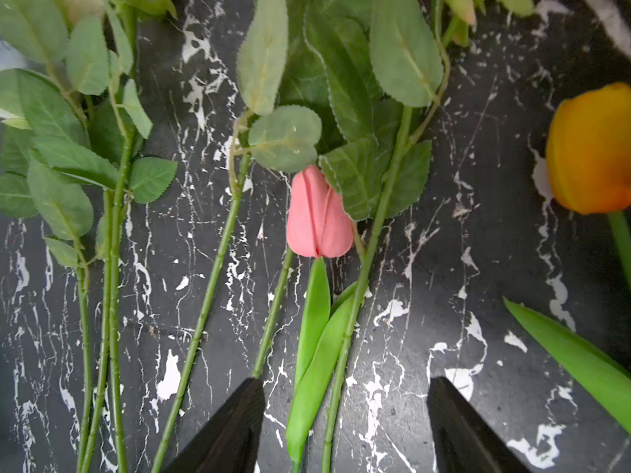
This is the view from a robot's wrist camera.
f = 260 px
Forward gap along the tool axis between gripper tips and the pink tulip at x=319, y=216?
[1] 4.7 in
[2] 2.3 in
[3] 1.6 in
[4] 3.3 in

[2] 2.3 in

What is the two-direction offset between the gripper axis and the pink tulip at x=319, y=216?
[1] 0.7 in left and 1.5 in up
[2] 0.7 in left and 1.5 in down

[1] 0.7 in left and 1.5 in up

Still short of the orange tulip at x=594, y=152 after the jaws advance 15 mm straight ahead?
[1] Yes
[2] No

[1] Yes

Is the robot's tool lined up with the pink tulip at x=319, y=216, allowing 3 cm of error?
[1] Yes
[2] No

[2] No

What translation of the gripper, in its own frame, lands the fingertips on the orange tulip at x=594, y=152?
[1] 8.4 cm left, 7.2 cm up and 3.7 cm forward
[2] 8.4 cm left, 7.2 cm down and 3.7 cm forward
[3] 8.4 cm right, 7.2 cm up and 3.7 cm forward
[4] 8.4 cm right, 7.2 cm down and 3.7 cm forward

[3] 8.4 cm right, 7.2 cm up and 3.7 cm forward

